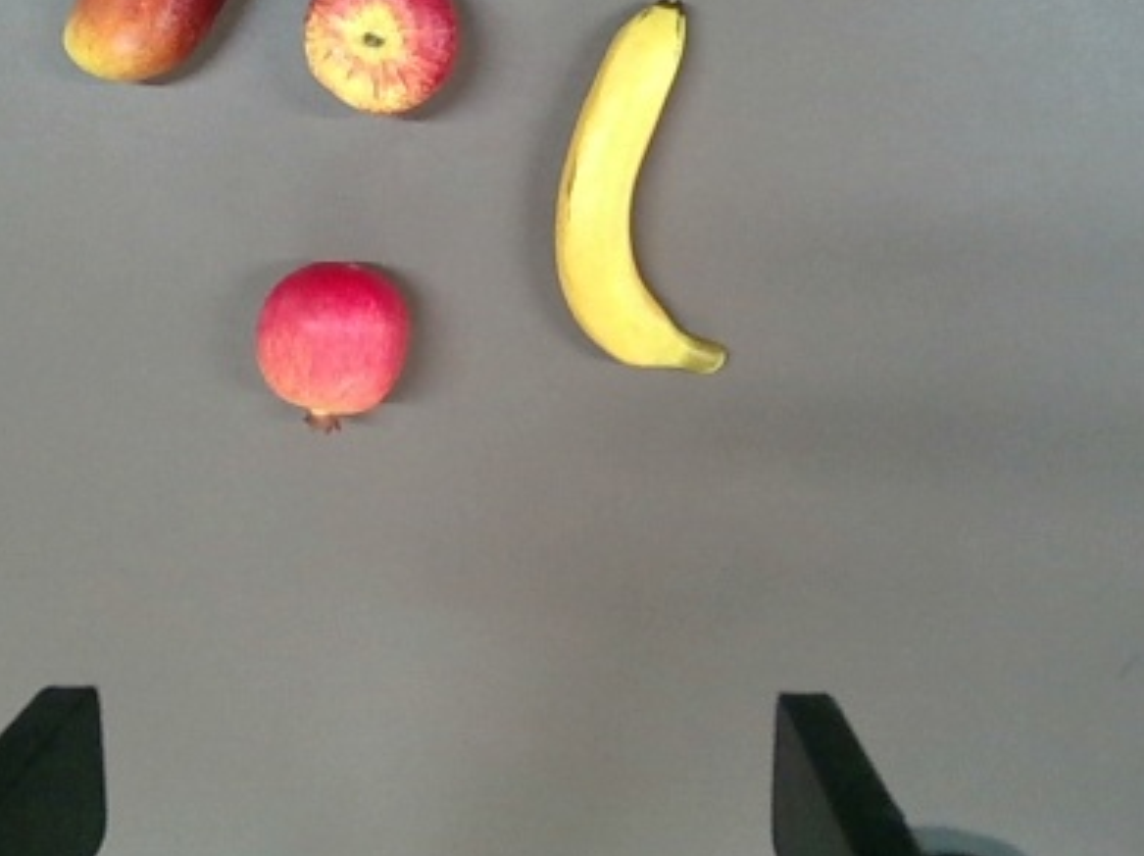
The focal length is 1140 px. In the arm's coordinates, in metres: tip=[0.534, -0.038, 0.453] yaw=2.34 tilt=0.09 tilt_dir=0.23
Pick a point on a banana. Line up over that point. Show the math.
Banana: pixel (613, 307)
Spot straight below the gripper: (530, 293)
Gap right in the picture ≈ 0.042 m
Gap up in the picture ≈ -0.002 m
Picture right, in the arm's axes = (cos(yaw), sin(yaw)) = (cos(2.34), sin(2.34)) = (-0.696, 0.718)
Picture up, in the arm's axes = (-sin(yaw), cos(yaw)) = (-0.718, -0.696)
Move = gap right · picture right + gap up · picture up = 0.042 · (-0.696, 0.718) + (-0.002) · (-0.718, -0.696) = (-0.028, 0.032) m
Target = tip + move = (0.534, -0.038) + (-0.028, 0.032) = (0.506, -0.006) m
Length of the move = √((-0.028)² + 0.032²) = 0.043 m
Lined up already (within 0.02 m)? 0.043 ≥ 0.02, so no
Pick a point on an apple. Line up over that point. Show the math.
Apple: pixel (377, 27)
Spot straight below the gripper: (530, 293)
Gap right in the picture ≈ -0.067 m
Gap up in the picture ≈ 0.136 m
Picture right, in the arm's axes = (cos(yaw), sin(yaw)) = (cos(2.34), sin(2.34)) = (-0.696, 0.718)
Picture up, in the arm's axes = (-sin(yaw), cos(yaw)) = (-0.718, -0.696)
Move = gap right · picture right + gap up · picture up = -0.067 · (-0.696, 0.718) + 0.136 · (-0.718, -0.696) = (-0.051, -0.143) m
Target = tip + move = (0.534, -0.038) + (-0.051, -0.143) = (0.483, -0.181) m
Length of the move = √((-0.051)² + (-0.143)²) = 0.152 m
Lined up already (within 0.02 m)? 0.152 ≥ 0.02, so no
